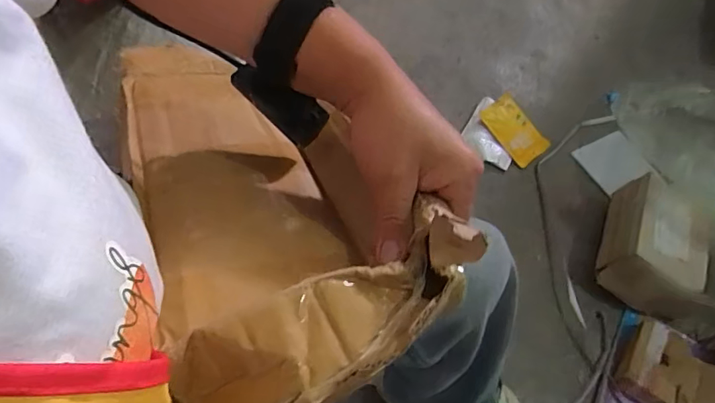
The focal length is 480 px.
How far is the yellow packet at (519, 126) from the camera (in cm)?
109.7
